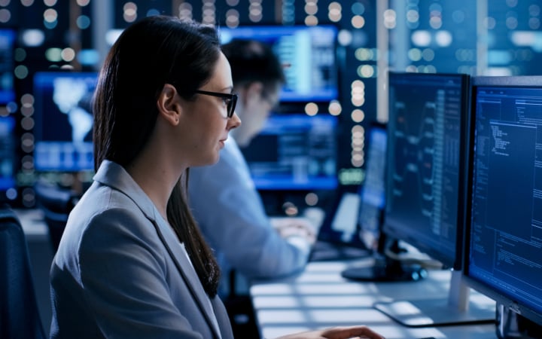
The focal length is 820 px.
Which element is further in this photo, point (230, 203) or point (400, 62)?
point (400, 62)

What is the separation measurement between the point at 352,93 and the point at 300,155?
129 centimetres

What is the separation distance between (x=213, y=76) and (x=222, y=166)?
39.2 inches

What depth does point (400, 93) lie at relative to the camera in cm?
213

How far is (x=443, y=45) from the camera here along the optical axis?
11.5 feet

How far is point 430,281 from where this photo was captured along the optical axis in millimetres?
2291

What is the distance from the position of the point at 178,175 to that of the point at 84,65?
8.91 ft

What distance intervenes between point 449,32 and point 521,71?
1.98ft

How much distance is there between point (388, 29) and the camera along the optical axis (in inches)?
163

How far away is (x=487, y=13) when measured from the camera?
289cm

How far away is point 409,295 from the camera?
2107 millimetres

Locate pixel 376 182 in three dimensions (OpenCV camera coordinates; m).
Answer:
(0.32, 0.04, 2.53)

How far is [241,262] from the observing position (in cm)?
247

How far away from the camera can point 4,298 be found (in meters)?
1.51

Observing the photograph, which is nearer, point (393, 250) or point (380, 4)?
point (393, 250)

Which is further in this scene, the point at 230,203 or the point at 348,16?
the point at 348,16

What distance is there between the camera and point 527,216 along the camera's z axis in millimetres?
1418

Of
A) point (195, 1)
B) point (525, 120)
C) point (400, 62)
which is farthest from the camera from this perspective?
point (195, 1)

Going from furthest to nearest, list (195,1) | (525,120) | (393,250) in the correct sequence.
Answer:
(195,1) → (393,250) → (525,120)

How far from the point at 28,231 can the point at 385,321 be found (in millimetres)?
1990

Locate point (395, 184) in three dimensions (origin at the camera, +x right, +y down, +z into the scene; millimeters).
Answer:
(336, 42, 2203)

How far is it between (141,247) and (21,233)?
37cm

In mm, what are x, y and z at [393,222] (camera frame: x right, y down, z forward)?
(334, 145, 2230)
